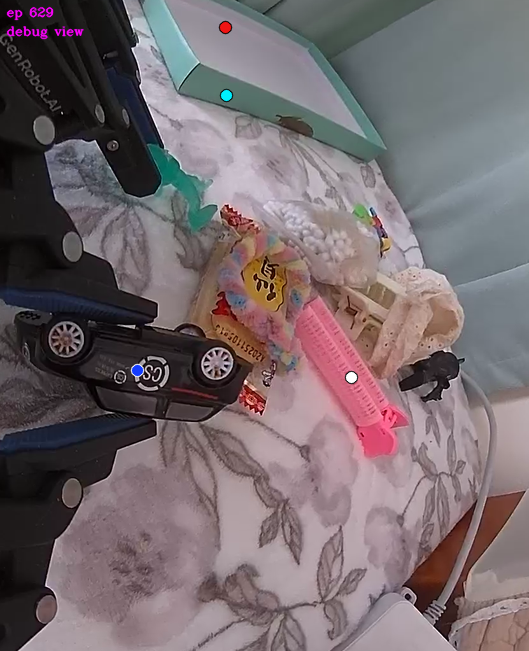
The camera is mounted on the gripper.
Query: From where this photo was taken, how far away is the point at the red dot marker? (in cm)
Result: About 38.2 centimetres
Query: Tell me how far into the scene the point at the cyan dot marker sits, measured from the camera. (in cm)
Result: About 28.2 centimetres
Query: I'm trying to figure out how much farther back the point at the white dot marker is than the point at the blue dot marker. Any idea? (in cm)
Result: About 12.0 centimetres
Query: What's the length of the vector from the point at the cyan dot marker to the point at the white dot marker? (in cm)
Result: About 24.1 centimetres
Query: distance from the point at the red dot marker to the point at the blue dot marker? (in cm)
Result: About 47.5 centimetres
